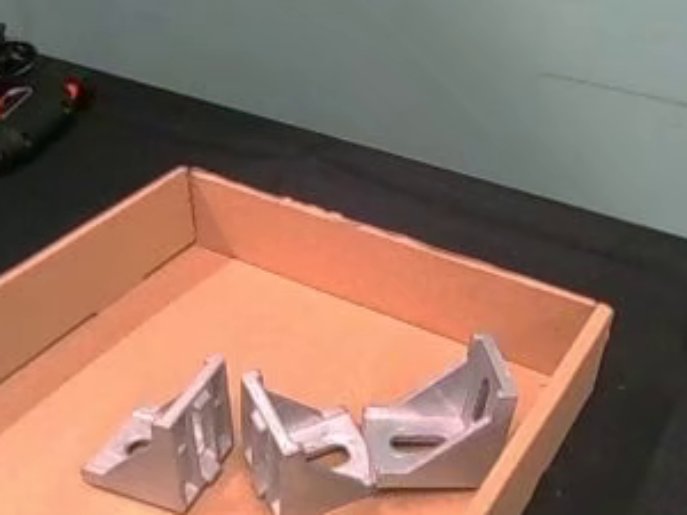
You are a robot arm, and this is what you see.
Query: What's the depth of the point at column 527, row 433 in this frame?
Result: 10.7 in
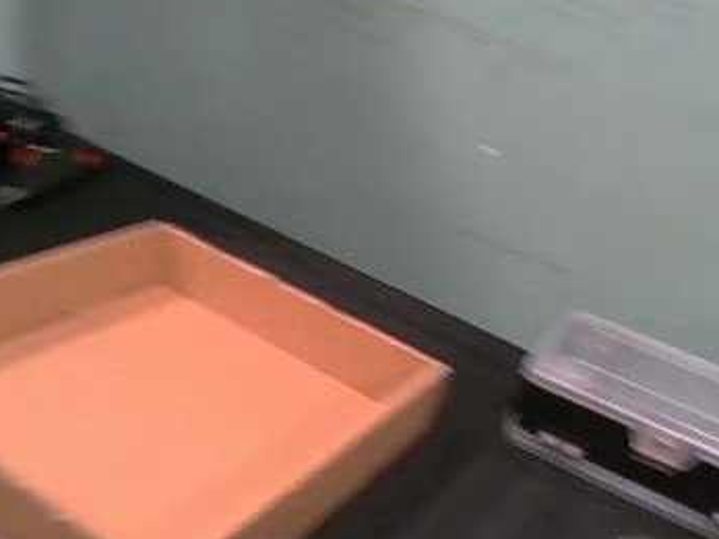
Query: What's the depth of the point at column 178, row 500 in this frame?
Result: 13.6 in
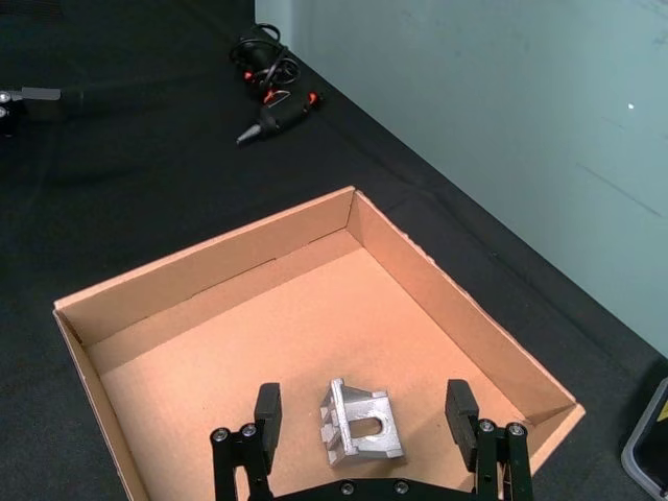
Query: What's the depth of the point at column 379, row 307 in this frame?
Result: 11.2 in
